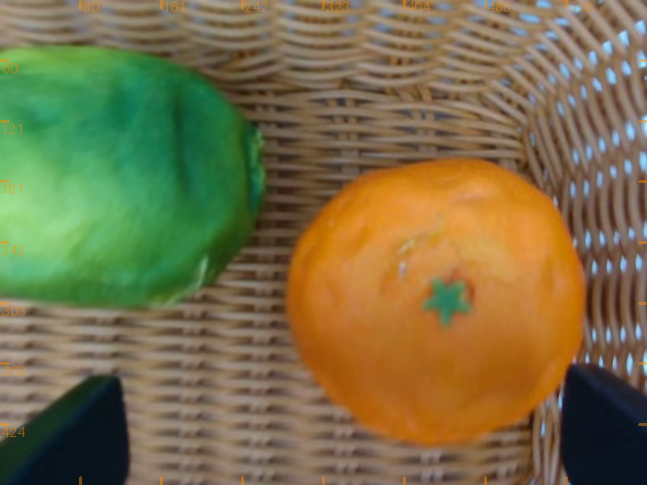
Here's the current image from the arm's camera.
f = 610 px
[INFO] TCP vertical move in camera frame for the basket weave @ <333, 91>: up
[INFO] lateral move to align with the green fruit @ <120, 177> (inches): left: 1.9
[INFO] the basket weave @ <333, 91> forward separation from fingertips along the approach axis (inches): 4.0
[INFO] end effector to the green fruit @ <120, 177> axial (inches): 1.2
